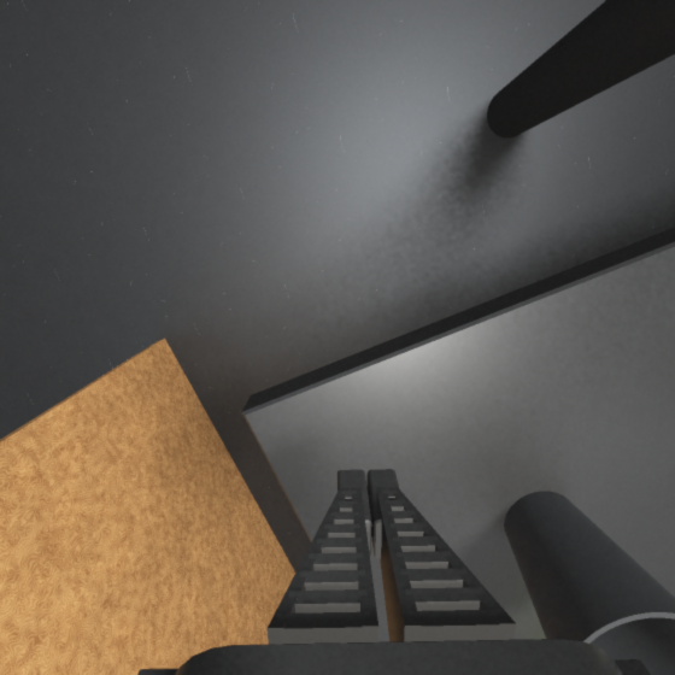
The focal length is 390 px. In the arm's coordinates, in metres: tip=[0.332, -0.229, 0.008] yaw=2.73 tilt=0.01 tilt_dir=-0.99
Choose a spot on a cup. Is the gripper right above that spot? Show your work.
Cup: pixel (590, 583)
Going straight down, the gripper lands at: (354, 378)
Gap right in the image ~ 0.109 m
Gap up in the image ~ -0.078 m
Image right, in the arm's axes = (cos(yaw), sin(yaw)) = (cos(2.73), sin(2.73)) = (-0.916, 0.400)
Image up, in the arm's axes = (-sin(yaw), cos(yaw)) = (-0.400, -0.916)
Move = gap right * image right + gap up * image up = 0.109 * (-0.916, 0.400) + (-0.078) * (-0.400, -0.916) = (-0.069, 0.115) m
Target = tip + move = (0.332, -0.229) + (-0.069, 0.115) = (0.263, -0.114) m
Distance to move = sqrt((-0.069)**2 + 0.115**2) = 0.134 m
Lined up (within 0.02 m)? 0.134 >= 0.02, so no
